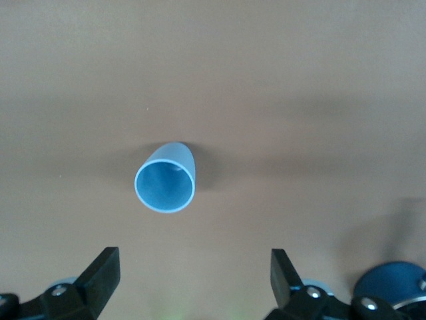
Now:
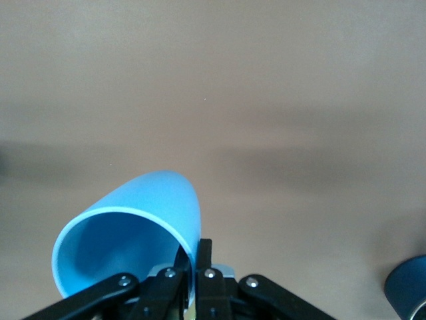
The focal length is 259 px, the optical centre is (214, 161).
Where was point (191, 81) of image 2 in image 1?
[133, 91]
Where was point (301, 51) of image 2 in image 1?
[244, 57]
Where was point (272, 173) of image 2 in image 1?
[226, 181]
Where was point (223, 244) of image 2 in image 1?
[183, 252]
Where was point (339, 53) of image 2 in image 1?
[285, 58]
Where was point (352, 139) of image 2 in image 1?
[306, 146]
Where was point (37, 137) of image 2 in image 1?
out of view
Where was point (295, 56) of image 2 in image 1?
[238, 62]
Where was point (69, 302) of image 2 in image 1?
on the gripper
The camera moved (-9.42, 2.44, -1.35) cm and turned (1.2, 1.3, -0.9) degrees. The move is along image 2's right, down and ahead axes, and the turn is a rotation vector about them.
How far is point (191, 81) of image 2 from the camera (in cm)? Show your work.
Match in image 1: (133, 91)
Lens distortion: small
Corrected for the turn = (133, 91) rotated by (-1.2, -1.3, 0.9) degrees = (128, 95)
Disparity in x = 128 - 191 = -63 px
Pixels from centre = 128 - 214 = -86 px
Depth = (focal length * move right - pixels from centre * move ahead) / disparity = (259 * (-9.42) - (-86) * (-1.35)) / (-63) = (-2439.78 - 116.1) / (-63) = -2555.88 / (-63) = 40.6 cm
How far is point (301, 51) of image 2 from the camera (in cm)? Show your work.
Match in image 1: (244, 57)
Lens distortion: small
Corrected for the turn = (244, 57) rotated by (-1.2, -1.3, 0.9) degrees = (239, 64)
Disparity in x = 239 - 301 = -62 px
Pixels from centre = 239 - 214 = 25 px
Depth = (focal length * move right - pixels from centre * move ahead) / disparity = (259 * (-9.42) - 25 * (-1.35)) / (-62) = (-2439.78 - (-33.75)) / (-62) = -2406.03 / (-62) = 38.8 cm
